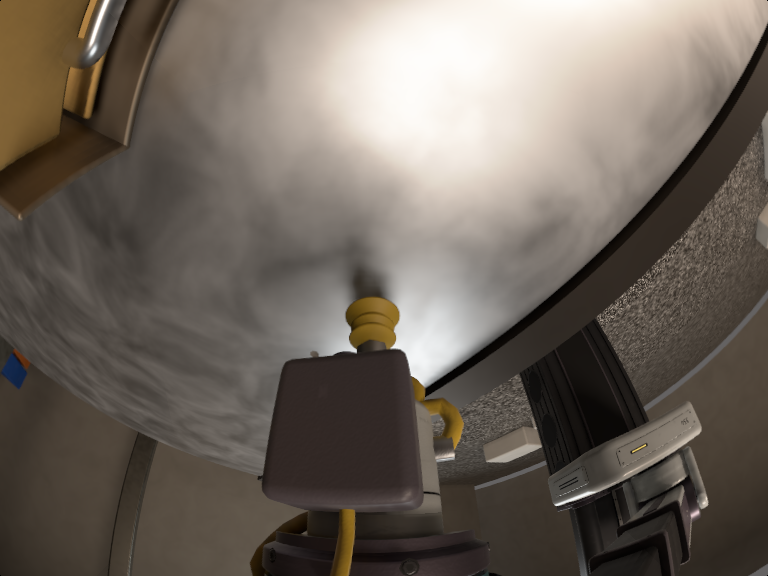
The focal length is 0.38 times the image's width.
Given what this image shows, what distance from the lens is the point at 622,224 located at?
0.10 meters

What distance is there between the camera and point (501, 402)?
1998mm

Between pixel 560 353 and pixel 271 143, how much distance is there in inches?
37.56

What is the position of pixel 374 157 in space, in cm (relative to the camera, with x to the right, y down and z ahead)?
(-0.3, -4.1, 8.4)

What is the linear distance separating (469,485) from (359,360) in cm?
633.1

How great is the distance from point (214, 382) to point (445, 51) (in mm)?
224

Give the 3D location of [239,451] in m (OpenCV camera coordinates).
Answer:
(-0.184, 0.208, 0.294)

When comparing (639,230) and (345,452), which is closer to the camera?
(345,452)

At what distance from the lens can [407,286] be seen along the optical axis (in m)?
0.12

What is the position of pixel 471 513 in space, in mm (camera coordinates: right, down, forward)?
(1689, 4354, 4207)

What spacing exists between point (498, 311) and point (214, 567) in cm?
401.5

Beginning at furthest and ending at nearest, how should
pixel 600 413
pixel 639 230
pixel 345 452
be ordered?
pixel 600 413 → pixel 639 230 → pixel 345 452

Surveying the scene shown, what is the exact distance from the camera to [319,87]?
2.69 inches

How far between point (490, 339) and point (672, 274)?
2.06 metres

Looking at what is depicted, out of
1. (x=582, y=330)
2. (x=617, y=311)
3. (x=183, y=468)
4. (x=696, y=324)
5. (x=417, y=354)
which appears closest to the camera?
(x=417, y=354)

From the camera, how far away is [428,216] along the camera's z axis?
99 millimetres

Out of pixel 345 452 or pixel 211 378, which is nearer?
pixel 345 452

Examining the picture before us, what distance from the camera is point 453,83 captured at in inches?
2.69

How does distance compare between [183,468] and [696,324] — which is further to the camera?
[183,468]

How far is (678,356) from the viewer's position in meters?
2.00

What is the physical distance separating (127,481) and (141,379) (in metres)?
2.84

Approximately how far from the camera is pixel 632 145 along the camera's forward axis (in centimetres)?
7.4

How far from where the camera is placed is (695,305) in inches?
55.87
